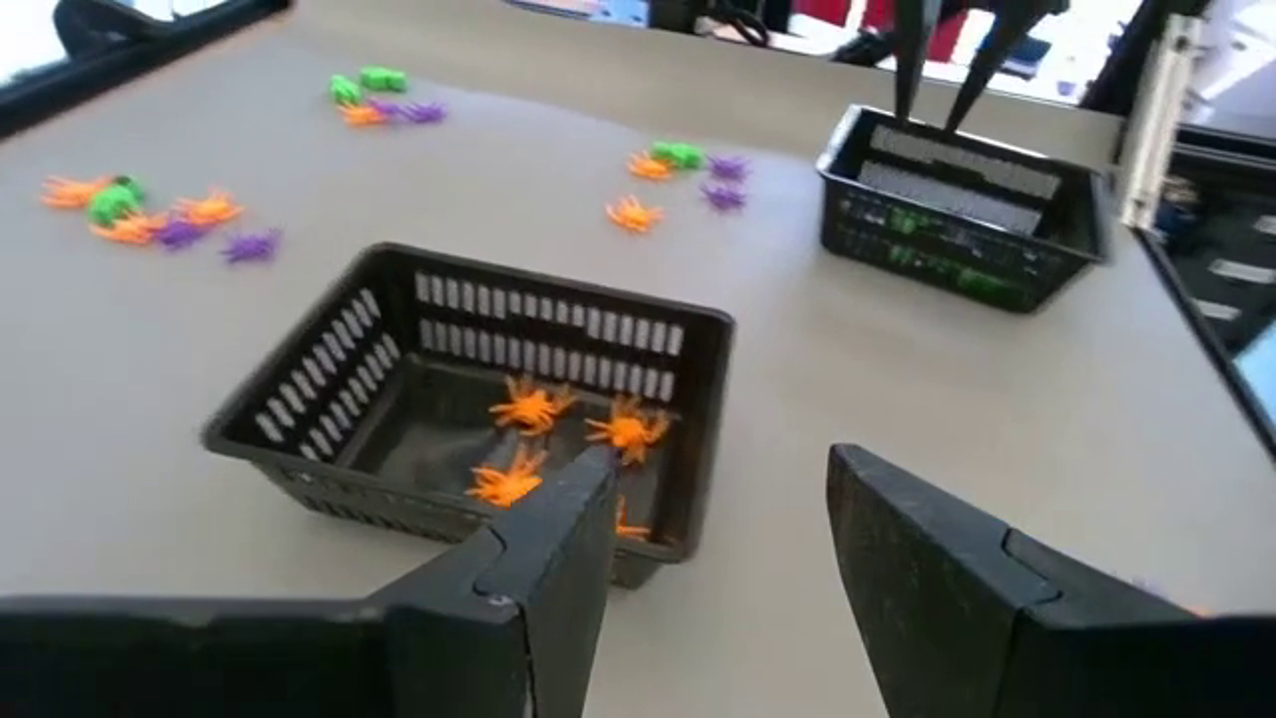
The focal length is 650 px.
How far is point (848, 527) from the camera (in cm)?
9.2
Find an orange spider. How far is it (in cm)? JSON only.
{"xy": [533, 407], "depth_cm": 28.5}
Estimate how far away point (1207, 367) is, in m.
0.357
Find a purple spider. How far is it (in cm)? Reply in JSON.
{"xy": [250, 248], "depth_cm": 34.7}
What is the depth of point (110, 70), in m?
0.451
